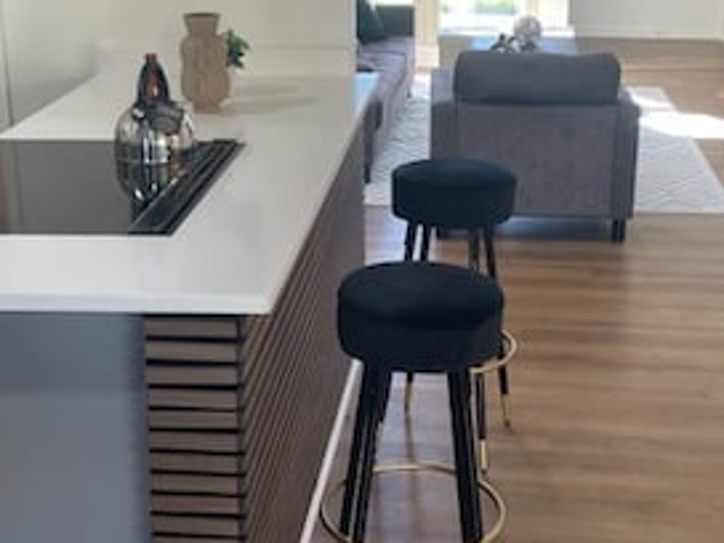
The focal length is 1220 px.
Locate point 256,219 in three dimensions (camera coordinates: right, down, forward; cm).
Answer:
(-21, -11, 251)

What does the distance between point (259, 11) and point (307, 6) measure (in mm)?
165

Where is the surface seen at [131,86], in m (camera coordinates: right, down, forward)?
(-0.72, -0.58, 3.83)

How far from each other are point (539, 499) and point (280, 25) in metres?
1.78

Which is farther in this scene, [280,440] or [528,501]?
[528,501]

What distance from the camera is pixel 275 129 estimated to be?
327 cm

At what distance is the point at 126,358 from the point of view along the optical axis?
2.30 m

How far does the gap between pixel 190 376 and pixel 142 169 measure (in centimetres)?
79

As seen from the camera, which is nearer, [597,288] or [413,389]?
[413,389]

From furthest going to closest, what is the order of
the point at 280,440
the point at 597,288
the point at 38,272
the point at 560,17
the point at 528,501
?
the point at 560,17 → the point at 597,288 → the point at 528,501 → the point at 280,440 → the point at 38,272

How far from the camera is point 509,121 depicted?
5.18 m

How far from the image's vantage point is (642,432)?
371 centimetres

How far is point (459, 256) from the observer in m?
5.24

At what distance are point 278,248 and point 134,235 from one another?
0.31 meters

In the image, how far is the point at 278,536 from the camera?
8.86 feet

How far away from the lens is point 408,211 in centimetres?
353

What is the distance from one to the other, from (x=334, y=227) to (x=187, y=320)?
3.88 feet

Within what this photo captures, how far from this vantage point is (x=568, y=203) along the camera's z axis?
5.29 m

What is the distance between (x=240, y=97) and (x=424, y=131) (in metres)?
3.51

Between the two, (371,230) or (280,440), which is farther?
(371,230)

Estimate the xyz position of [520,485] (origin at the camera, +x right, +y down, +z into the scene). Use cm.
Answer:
(44, 59, 343)

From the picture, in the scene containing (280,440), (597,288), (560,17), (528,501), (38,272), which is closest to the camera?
(38,272)

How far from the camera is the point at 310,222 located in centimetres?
254
